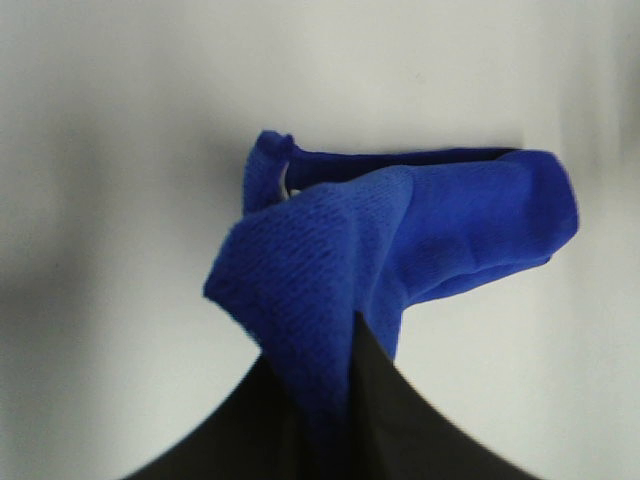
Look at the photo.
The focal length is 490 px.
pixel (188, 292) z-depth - 26.2cm
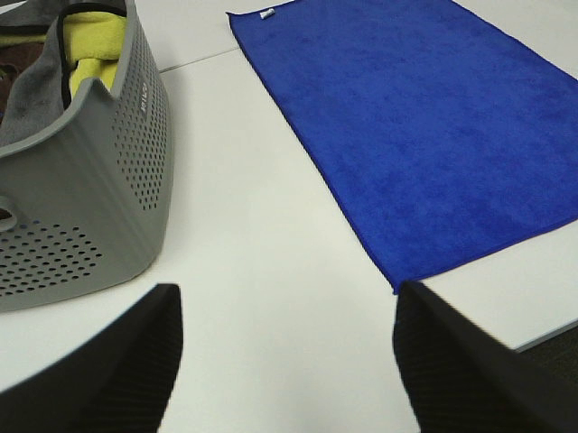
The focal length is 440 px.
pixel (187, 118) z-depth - 61.3cm
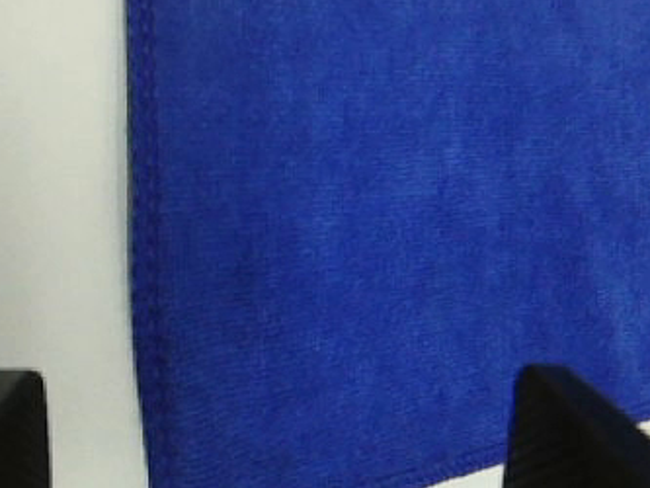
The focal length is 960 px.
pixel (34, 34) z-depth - 15.7cm
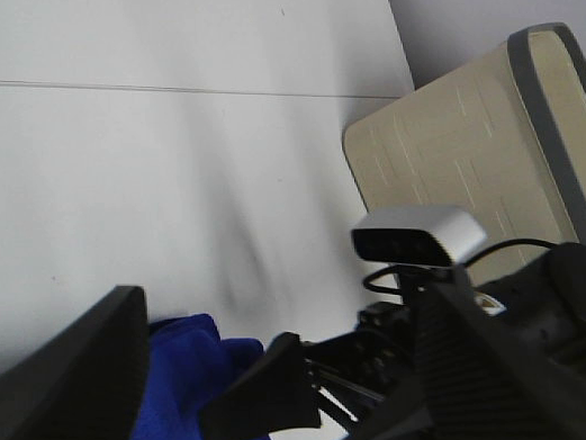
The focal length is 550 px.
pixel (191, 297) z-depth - 41.0cm
